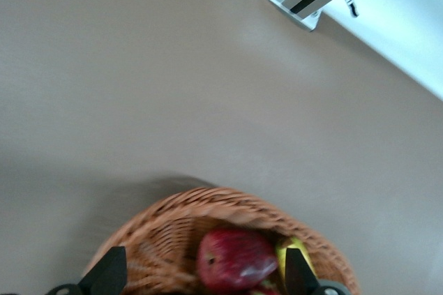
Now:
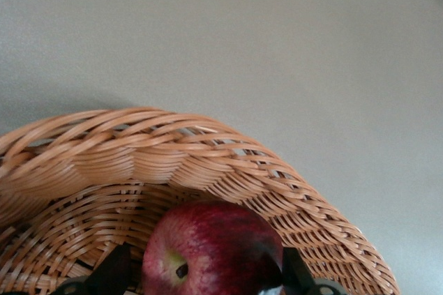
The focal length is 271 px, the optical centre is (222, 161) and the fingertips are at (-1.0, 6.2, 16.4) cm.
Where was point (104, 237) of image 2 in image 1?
[177, 246]
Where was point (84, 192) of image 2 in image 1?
[166, 224]
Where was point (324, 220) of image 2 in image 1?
[293, 230]
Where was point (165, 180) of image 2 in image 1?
[205, 215]
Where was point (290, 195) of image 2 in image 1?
[270, 219]
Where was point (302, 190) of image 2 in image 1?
[278, 215]
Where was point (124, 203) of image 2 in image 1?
[185, 227]
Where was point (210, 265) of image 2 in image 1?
[223, 258]
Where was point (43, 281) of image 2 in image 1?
[149, 270]
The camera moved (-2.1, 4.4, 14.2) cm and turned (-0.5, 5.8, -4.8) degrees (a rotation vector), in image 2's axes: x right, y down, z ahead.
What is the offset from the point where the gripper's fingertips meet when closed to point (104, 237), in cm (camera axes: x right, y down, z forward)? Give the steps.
Same point in image 1: (177, 246)
Lens distortion: small
Without the rotation = (177, 246) rotated by (0.5, -5.8, 4.8) degrees = (141, 240)
Disparity in x = 141 − 104 = 37 px
Pixels from centre = 141 − 222 = -81 px
Depth = (focal length × move right − pixels from centre × move ahead) / disparity = (271 × (-2.1) − (-81) × 14.2) / 37 = (-569.1 − (-1150.2)) / 37 = 581.1 / 37 = 15.7 cm
Right of the camera = (x − centre x) × depth / focal length = (104 − 222) × 15.7 / 271 = -6.8 cm
Down from the camera = (y − centre y) × depth / focal length = (237 − 161) × 15.7 / 271 = 4.4 cm
Offset = (right, down, depth) − fingertips = (-6.8, 4.4, 15.7) − (-1.0, 6.2, 16.4) = (-5.8, -1.8, -0.7) cm
Would the fingertips close on that exact spot? no
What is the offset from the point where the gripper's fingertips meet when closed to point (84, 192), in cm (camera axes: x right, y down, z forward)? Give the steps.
Same point in image 1: (166, 224)
Lens distortion: small
Without the rotation = (166, 224) rotated by (0.5, -5.8, 4.8) degrees = (132, 217)
Disparity in x = 132 − 84 = 48 px
Pixels from centre = 132 − 222 = -90 px
Depth = (focal length × move right − pixels from centre × move ahead) / disparity = (271 × (-2.1) − (-90) × 14.2) / 48 = (-569.1 − (-1278)) / 48 = 708.9 / 48 = 14.8 cm
Right of the camera = (x − centre x) × depth / focal length = (84 − 222) × 14.8 / 271 = -7.5 cm
Down from the camera = (y − centre y) × depth / focal length = (192 − 161) × 14.8 / 271 = 1.7 cm
Offset = (right, down, depth) − fingertips = (-7.5, 1.7, 14.8) − (-1.0, 6.2, 16.4) = (-6.5, -4.5, -1.6) cm
Would the fingertips close on that exact spot? no
